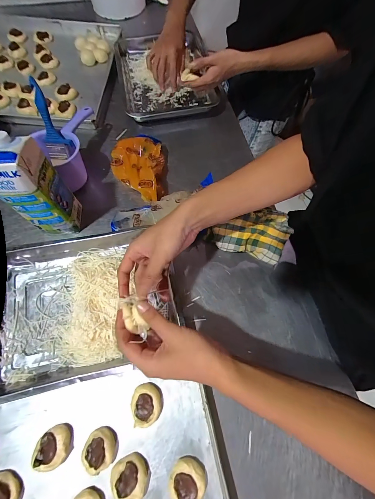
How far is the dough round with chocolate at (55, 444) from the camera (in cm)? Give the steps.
Opposite edges: (69, 423), (39, 471)
True size ~ 8.6 cm
Size in the image = sqrt((69 - 39)**2 + (471 - 423)**2) = 57 px
Focal length ~ 220 px
Distance from the camera = focal length * true size / size in the image = 220 * 8.6 / 57 = 33.2 cm
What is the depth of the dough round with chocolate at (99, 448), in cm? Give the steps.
Opposite edges: (111, 427), (88, 473)
True size ~ 7.8 cm
Size in the image = sqrt((111 - 88)**2 + (473 - 427)**2) = 51 px
Distance from the camera = focal length * true size / size in the image = 220 * 7.8 / 51 = 33.6 cm
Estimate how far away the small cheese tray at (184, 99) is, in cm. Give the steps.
Opposite edges: (124, 103), (218, 90)
True size ~ 28.4 cm
Size in the image = sqrt((218 - 124)**2 + (103 - 90)**2) = 95 px
Distance from the camera = focal length * true size / size in the image = 220 * 28.4 / 95 = 65.8 cm
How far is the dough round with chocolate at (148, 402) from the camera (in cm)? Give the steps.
Opposite edges: (146, 382), (146, 427)
True size ~ 7.4 cm
Size in the image = 427 - 382 = 45 px
Distance from the camera = focal length * true size / size in the image = 220 * 7.4 / 45 = 36.2 cm
